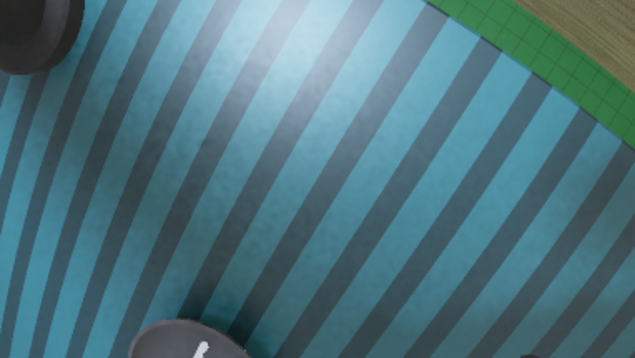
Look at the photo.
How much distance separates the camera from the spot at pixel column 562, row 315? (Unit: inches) 10.7in
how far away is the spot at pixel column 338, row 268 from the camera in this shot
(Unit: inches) 11.4in
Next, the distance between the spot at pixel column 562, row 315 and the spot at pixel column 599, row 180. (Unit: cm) 9.1cm
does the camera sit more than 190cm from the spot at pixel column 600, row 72 No
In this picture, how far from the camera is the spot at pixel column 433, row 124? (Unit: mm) 264mm
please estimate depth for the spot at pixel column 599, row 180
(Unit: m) 0.253m
